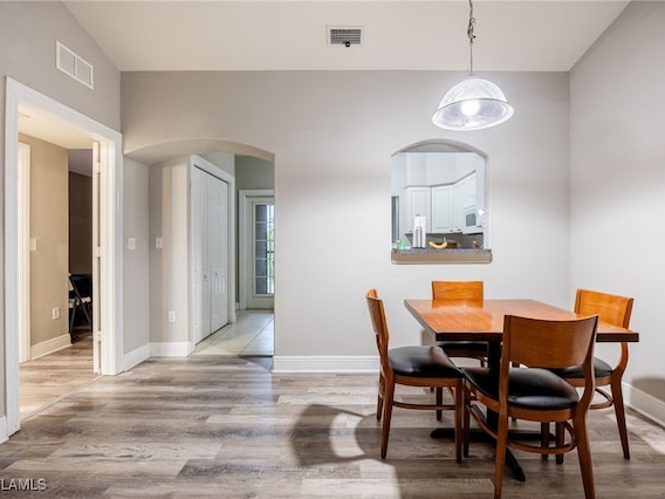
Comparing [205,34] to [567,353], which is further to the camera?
[205,34]

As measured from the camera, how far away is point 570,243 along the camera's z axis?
10.4 ft

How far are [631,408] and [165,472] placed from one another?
3036 mm

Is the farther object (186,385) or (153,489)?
(186,385)

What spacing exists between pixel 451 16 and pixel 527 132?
126 cm

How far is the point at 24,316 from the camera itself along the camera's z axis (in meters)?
3.60

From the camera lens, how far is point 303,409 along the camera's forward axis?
246cm

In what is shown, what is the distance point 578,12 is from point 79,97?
391 centimetres

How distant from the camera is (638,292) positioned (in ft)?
7.79

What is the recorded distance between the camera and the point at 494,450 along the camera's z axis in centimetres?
192

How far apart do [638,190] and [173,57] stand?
3860 mm

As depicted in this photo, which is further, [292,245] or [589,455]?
[292,245]

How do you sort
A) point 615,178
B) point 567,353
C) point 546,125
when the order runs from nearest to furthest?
point 567,353 < point 615,178 < point 546,125

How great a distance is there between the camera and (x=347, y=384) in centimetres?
290

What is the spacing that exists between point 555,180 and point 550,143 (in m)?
0.35

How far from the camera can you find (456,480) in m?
1.68

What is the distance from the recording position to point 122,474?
1784mm

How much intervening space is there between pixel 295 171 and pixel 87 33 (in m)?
1.99

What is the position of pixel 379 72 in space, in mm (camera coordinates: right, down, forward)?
(445, -1649, 3217)

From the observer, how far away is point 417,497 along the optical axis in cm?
158

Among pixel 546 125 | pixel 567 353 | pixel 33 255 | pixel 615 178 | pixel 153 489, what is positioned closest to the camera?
pixel 567 353

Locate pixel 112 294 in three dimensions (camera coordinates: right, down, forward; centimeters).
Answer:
(-198, 41, 318)

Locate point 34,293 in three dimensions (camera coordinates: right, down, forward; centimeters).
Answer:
(-316, 47, 377)
